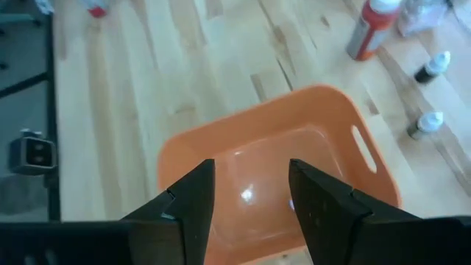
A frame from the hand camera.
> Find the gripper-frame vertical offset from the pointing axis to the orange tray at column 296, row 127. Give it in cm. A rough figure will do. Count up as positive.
-4
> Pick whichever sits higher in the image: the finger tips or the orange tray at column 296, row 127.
the orange tray at column 296, row 127
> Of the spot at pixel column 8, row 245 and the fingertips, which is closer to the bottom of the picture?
the spot at pixel column 8, row 245
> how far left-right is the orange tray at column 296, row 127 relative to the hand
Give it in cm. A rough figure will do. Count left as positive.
-7
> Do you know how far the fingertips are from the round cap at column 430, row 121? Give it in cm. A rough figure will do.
23
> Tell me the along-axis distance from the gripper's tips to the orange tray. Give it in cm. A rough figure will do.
19
